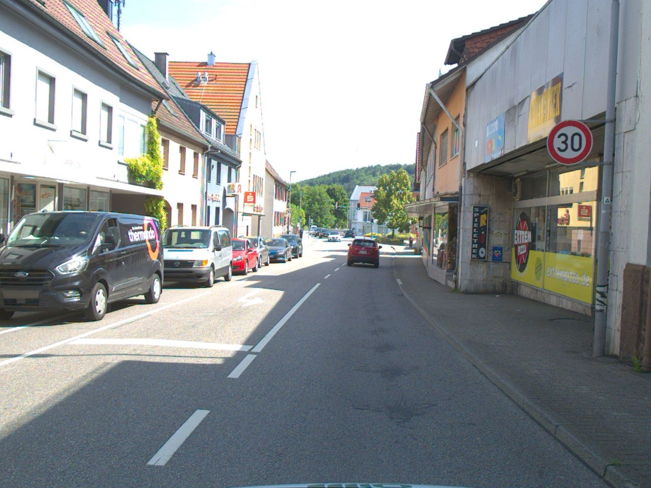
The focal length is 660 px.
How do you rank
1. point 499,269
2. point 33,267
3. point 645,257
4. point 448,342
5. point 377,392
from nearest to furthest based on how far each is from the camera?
point 377,392 → point 645,257 → point 448,342 → point 33,267 → point 499,269

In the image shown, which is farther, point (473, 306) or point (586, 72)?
point (473, 306)

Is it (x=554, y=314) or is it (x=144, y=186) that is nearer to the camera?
(x=554, y=314)

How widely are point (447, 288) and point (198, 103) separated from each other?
27.3 m

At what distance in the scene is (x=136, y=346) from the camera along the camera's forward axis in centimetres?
896

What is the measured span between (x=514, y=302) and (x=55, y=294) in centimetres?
1083

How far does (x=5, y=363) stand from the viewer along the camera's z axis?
26.0ft

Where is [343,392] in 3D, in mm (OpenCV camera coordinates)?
(192, 1497, 6977)

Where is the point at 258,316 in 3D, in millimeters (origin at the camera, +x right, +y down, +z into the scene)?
(-1323, 1374, 12987)

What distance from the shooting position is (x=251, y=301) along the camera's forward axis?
16.0 meters

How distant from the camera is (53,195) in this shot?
795 inches

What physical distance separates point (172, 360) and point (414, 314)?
27.1 ft

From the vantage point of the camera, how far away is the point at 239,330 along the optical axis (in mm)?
10875

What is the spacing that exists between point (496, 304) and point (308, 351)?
843 cm

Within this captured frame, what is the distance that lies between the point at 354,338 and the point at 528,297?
8864 millimetres

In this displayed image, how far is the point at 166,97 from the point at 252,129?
77.8 ft

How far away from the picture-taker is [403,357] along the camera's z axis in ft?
29.9

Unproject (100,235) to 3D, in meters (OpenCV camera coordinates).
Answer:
(-4.76, -0.17, 13.87)

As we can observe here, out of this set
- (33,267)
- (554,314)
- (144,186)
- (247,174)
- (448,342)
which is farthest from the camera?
(247,174)

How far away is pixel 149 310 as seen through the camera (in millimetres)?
13821

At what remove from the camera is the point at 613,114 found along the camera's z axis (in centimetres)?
928

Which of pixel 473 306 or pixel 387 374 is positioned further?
pixel 473 306

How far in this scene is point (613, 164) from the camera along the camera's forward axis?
30.4 feet
